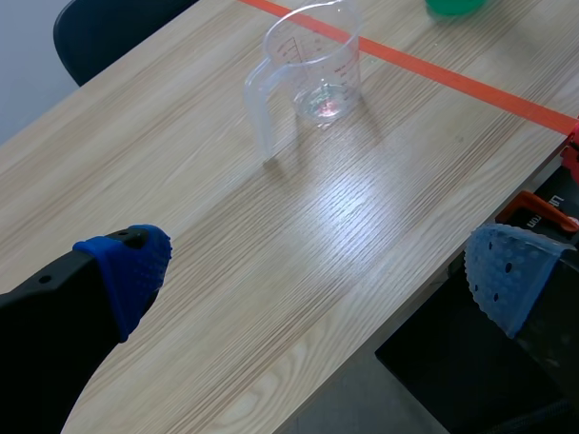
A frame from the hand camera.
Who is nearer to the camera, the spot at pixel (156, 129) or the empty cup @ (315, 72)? The empty cup @ (315, 72).
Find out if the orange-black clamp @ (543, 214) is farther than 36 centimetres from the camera Yes.
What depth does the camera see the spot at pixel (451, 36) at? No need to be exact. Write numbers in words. Forty-two centimetres.
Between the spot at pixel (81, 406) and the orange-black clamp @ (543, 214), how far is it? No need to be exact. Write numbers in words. Fifty-six centimetres.
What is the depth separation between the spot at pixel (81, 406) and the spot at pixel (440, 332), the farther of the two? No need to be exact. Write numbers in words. Seventeen centimetres.
